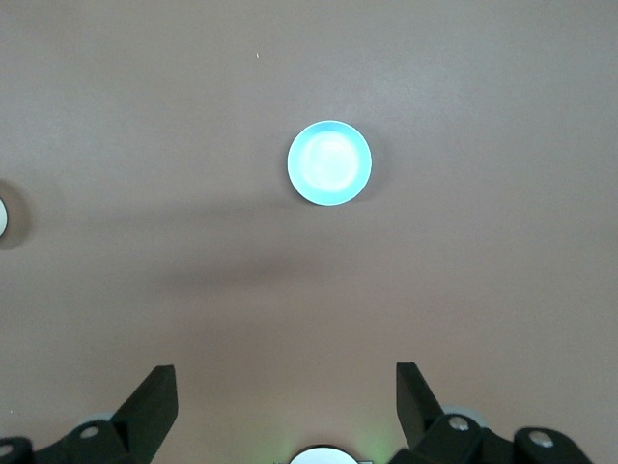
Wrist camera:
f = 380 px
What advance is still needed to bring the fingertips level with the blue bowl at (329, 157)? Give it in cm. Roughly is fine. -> 41 cm.
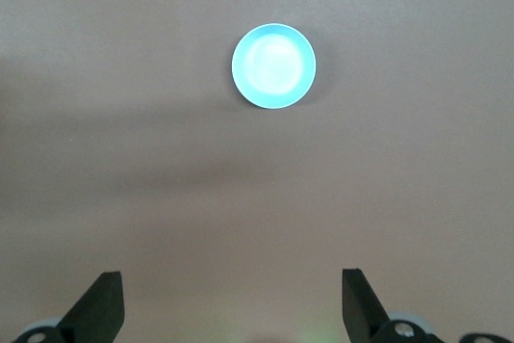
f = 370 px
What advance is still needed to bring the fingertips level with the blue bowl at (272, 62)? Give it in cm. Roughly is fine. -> 41 cm.
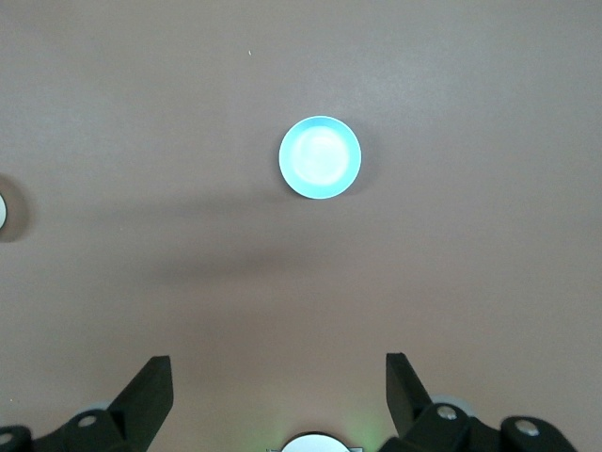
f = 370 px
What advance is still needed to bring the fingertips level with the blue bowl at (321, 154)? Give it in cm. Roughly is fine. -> 41 cm.
